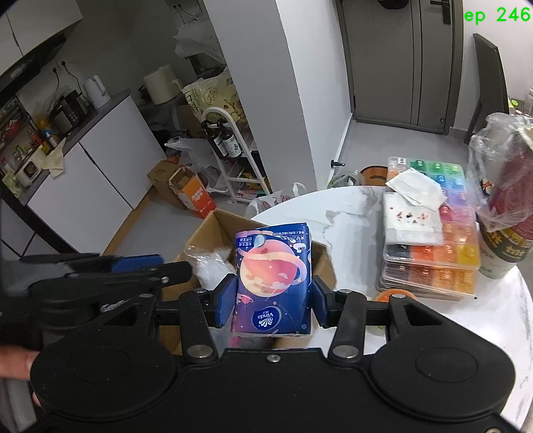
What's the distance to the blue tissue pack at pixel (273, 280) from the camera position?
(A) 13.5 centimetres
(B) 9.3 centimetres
(A) 13.5 centimetres
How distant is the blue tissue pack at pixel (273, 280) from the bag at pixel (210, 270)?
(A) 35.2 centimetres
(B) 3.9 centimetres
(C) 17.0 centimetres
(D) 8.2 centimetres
(C) 17.0 centimetres
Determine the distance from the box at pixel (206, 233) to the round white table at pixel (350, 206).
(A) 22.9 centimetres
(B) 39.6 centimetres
(A) 22.9 centimetres
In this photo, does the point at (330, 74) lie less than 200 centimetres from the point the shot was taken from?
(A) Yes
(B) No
(A) Yes
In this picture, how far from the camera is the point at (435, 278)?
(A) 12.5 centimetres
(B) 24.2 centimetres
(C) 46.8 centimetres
(B) 24.2 centimetres
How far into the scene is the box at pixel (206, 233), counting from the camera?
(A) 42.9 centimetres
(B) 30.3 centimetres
(B) 30.3 centimetres
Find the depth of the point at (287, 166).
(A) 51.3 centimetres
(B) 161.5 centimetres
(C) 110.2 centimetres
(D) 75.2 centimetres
(C) 110.2 centimetres
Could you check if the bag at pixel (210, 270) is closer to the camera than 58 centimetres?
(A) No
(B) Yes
(B) Yes
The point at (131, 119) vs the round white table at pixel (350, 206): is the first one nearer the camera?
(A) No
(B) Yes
(A) No
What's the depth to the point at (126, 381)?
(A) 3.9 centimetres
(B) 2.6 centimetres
(A) 3.9 centimetres
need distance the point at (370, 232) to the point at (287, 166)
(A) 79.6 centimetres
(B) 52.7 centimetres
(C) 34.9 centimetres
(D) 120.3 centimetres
(A) 79.6 centimetres
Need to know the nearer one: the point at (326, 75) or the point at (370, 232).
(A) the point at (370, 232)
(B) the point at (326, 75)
(A) the point at (370, 232)
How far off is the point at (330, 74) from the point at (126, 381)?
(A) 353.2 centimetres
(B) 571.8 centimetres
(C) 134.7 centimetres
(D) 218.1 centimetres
(C) 134.7 centimetres
